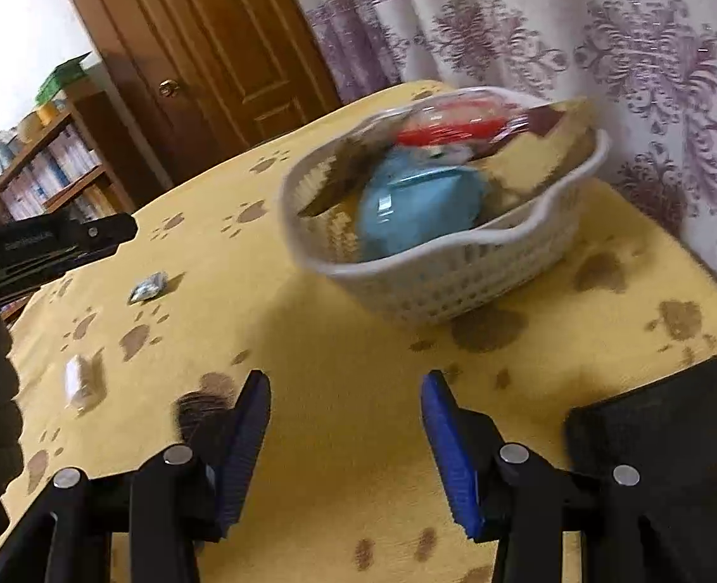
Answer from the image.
The camera sees the spot at x=396, y=184 at a depth of sixteen centimetres.
From the spot at x=541, y=336 to the spot at x=396, y=184 it is ten centimetres.
Given the spot at x=616, y=127 and the spot at x=607, y=544, the farther one from the lens is the spot at x=616, y=127.
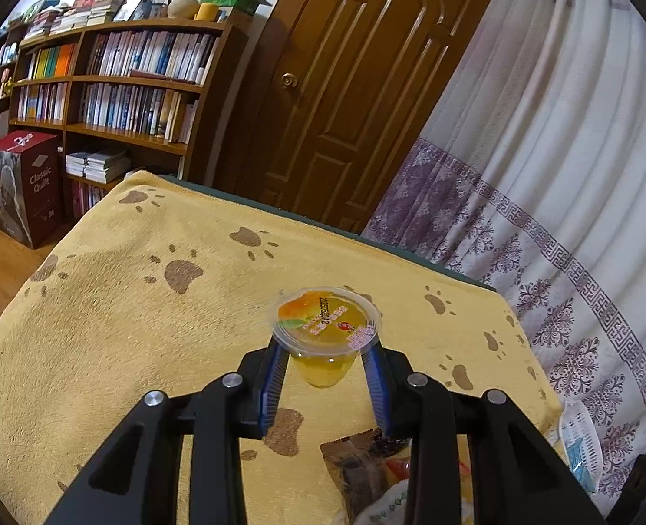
The camera sees the spot at x=397, y=326 at a depth of thirty-three centimetres.
From the spot at x=397, y=326 to the spot at x=176, y=275 it is twenty-seven centimetres.
Given the spot at x=467, y=156 and the spot at x=176, y=275, the farther one from the lens is the spot at x=467, y=156.
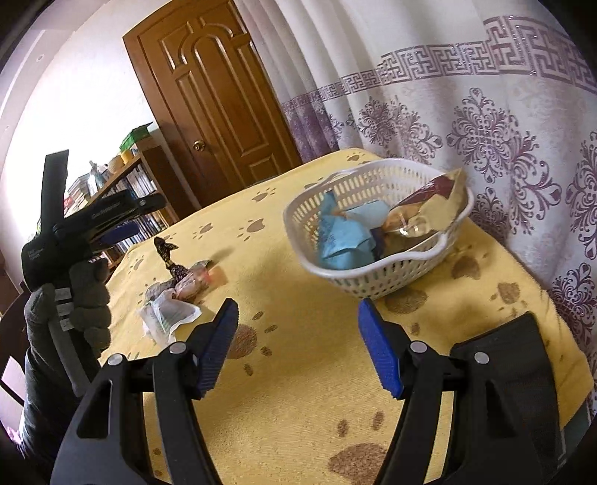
The camera sees the spot at x=233, y=433 at a depth of fourteen centimetres.
From the spot at x=110, y=161 to the spot at x=108, y=189 it is twenty-three centimetres.
Given the spot at x=319, y=335 and the spot at x=110, y=161, the farther one from the lens is the spot at x=110, y=161.
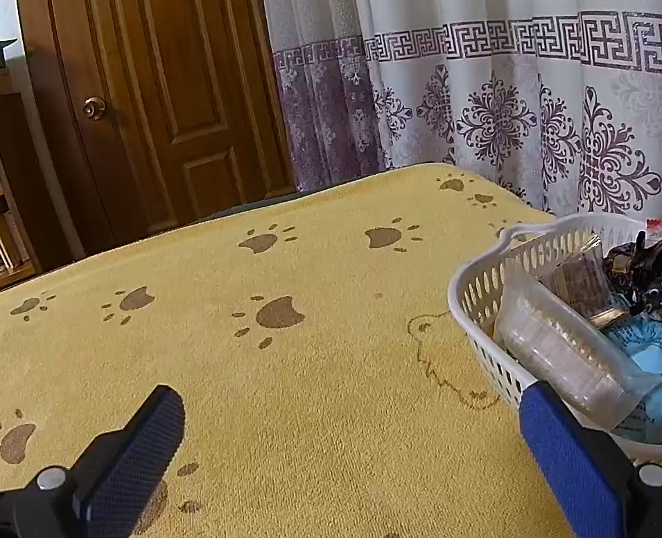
The camera sees the spot at x=406, y=301 at a depth of thirty-three centimetres.
From the spot at x=475, y=234 to the spot at x=488, y=454 it is twenty-four centimetres.
Given the spot at x=203, y=390 and the spot at x=197, y=443, the farther one from the lens is the spot at x=203, y=390.
